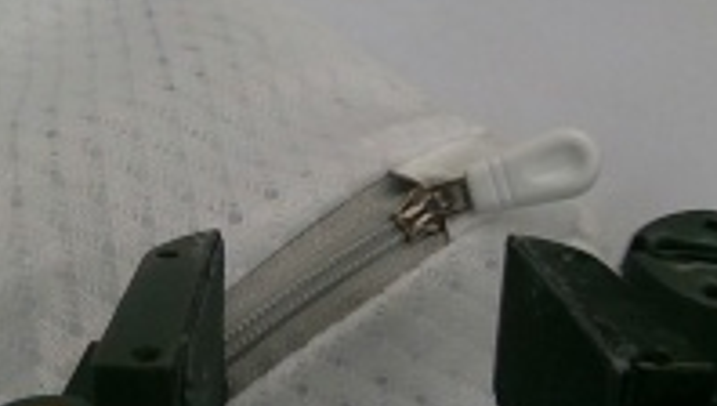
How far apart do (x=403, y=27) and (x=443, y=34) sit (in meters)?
0.01

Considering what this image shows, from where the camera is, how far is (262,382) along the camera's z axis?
0.14 metres

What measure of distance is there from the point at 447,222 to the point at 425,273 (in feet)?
0.04

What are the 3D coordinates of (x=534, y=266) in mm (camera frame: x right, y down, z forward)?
(20, 8, 94)

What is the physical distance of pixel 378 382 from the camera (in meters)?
0.16

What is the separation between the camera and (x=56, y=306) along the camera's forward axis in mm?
133

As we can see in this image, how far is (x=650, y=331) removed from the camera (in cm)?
7.8

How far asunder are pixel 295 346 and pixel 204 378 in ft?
0.21

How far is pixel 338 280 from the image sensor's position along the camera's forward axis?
160mm

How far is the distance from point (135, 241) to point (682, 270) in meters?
0.10

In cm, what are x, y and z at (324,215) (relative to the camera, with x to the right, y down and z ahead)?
(-0.7, 0.3, 16.4)

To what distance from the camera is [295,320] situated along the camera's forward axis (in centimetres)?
14.9

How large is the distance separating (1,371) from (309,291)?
0.06 m

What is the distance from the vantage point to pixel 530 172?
18.3 centimetres

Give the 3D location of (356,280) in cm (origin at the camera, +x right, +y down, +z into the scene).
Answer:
(-0.1, 1.6, 16.3)

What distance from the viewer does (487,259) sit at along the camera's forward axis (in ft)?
0.61

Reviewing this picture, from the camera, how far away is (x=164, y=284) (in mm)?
89
